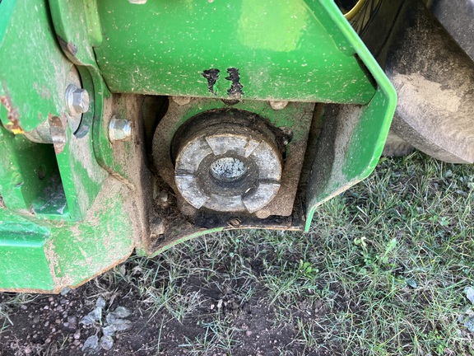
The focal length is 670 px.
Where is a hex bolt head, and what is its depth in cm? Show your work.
Position in the image: (76, 100)
Edges: (73, 84), (78, 114)
Span in the image = sqrt((78 - 73)^2 + (114 - 84)^2) = 30 px
True span ≈ 2.8 cm
Depth = focal length * true span / span in the image = 670 * 2.8 / 30 = 62.5 cm
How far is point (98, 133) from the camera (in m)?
0.683
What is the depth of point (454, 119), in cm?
89.5
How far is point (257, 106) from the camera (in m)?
0.848
